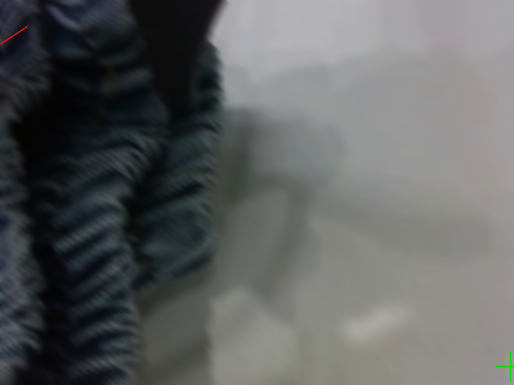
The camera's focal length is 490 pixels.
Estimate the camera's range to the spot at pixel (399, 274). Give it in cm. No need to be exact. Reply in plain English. I'd say 12 centimeters.
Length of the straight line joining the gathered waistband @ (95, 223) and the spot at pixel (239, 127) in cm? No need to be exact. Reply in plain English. Just about 6 centimeters.
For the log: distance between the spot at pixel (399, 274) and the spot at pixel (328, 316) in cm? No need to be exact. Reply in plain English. That's roughly 2 centimeters.
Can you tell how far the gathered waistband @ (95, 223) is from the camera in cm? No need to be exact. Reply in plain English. Looks like 12 centimeters.
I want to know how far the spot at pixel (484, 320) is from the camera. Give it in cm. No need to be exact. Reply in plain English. It's about 11 centimeters away.
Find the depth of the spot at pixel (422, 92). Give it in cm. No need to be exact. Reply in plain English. Looks like 14 centimeters.
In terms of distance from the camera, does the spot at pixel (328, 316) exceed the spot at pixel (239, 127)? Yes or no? No.
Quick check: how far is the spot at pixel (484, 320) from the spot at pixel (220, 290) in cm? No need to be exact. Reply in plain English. Approximately 7 centimeters.
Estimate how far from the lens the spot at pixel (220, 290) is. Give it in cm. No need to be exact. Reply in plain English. I'd say 13 centimeters.
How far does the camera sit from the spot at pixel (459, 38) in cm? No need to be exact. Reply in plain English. Looks like 14 centimeters.
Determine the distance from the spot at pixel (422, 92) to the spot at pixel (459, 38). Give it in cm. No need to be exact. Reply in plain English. Best guess: 2 centimeters.
